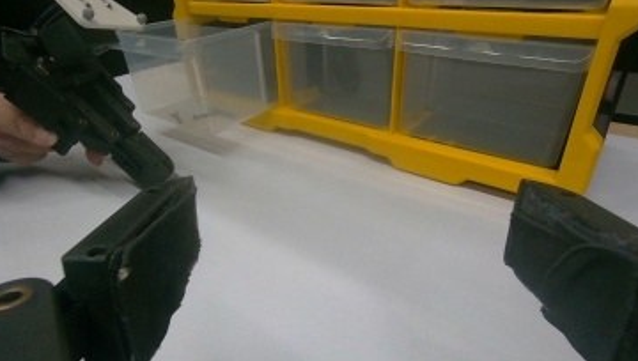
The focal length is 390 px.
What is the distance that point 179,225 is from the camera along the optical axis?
0.274 feet

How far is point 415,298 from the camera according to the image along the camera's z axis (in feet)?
0.639

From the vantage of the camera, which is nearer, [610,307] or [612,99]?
[610,307]

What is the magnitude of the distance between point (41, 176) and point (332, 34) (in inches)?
10.79

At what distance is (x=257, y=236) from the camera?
0.244 meters

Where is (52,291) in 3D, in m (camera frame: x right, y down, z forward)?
(-0.043, 0.018, 0.061)

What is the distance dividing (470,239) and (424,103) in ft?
0.361

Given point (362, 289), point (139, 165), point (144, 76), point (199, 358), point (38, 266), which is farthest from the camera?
point (144, 76)

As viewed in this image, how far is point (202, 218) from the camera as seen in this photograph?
26.4 centimetres

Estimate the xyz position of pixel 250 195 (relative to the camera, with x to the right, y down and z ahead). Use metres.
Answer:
(-0.051, 0.011, 0.287)

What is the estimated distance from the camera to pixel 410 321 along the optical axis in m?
0.182

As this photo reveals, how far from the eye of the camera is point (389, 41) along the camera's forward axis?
277mm

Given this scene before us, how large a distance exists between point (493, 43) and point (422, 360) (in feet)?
0.615

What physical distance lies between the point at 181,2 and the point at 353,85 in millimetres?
214

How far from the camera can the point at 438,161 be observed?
28.6cm

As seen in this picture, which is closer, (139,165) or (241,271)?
(241,271)

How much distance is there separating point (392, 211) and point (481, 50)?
0.116m

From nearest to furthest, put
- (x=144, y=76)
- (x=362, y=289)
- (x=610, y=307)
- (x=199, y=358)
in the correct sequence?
(x=610, y=307), (x=199, y=358), (x=362, y=289), (x=144, y=76)

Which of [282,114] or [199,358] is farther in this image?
[282,114]

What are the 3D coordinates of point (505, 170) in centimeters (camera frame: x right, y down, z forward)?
(12.5, -0.7, 25.9)

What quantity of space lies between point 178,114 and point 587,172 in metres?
0.313

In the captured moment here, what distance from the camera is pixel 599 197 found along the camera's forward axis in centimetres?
26.6

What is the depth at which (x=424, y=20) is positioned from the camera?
0.257 metres
